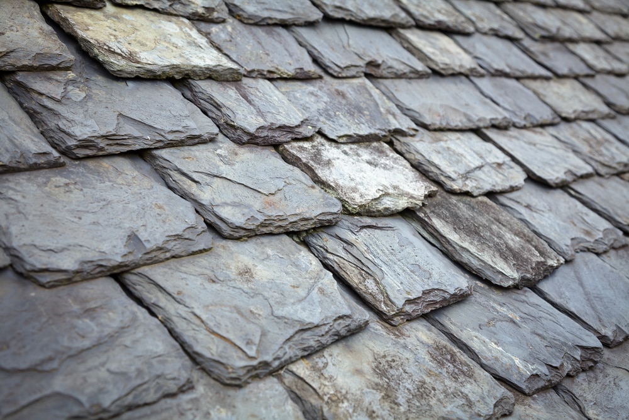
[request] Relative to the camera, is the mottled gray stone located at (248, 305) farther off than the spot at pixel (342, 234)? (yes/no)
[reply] No.
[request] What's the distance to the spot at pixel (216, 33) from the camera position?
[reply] Around 103.2 centimetres.
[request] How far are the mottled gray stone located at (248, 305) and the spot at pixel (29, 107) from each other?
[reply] Around 33.5 centimetres.
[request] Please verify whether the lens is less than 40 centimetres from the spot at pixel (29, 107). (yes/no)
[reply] No.
